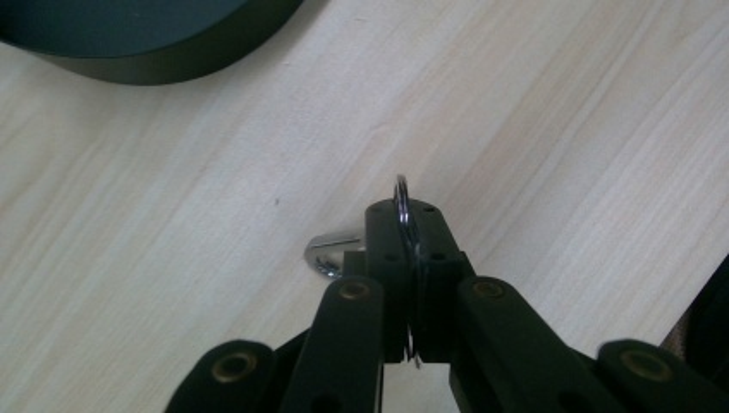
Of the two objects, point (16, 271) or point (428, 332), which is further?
point (16, 271)

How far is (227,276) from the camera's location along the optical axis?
0.148m

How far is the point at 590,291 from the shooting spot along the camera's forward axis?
0.155 m

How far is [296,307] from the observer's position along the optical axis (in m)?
0.150

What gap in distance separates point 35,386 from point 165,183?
0.096 metres

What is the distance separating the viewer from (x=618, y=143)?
0.153 metres

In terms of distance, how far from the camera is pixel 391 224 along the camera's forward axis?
0.331 feet

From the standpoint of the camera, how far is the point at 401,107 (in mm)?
149

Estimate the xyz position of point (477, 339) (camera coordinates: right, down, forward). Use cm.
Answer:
(1.9, 2.3, 6.4)

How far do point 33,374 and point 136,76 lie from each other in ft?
0.407

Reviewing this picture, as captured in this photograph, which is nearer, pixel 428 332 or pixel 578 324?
pixel 428 332

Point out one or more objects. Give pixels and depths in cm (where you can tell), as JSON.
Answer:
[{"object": "silver clasp", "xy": [332, 253], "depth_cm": 14.8}, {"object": "thin metal key ring", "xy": [399, 202]}]

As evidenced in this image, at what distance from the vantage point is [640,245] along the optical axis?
15.5 cm

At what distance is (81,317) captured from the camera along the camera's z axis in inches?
5.77

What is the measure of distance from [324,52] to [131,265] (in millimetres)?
113

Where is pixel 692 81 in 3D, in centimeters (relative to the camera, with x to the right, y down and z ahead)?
(13.5, -5.2, 15.3)

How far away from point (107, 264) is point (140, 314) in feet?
0.077
